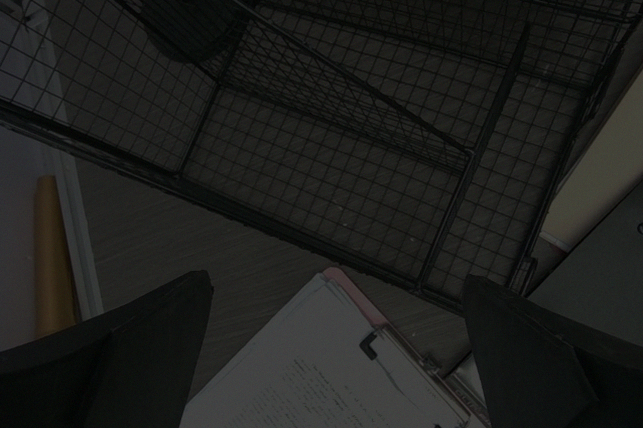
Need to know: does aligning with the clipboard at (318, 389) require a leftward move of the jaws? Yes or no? yes
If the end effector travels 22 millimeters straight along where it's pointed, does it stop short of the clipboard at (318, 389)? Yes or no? yes
